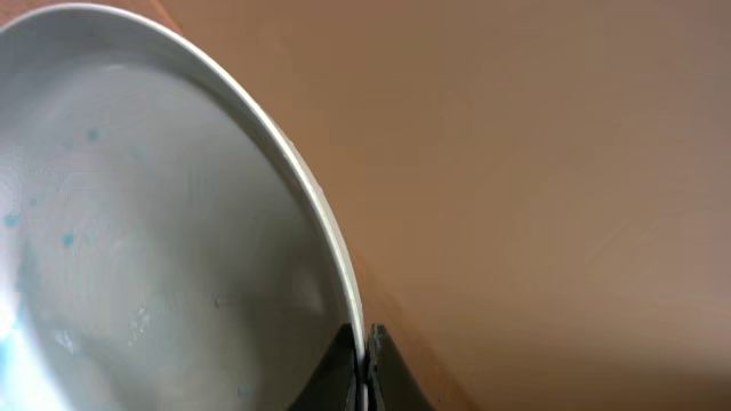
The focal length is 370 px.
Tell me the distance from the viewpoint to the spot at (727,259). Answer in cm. Estimated at 47 cm.
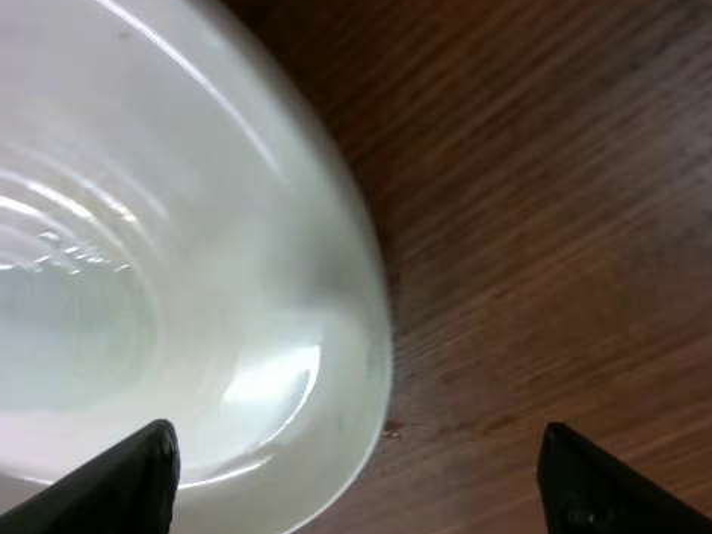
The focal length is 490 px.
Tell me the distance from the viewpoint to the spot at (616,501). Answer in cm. Estimated at 7 cm.
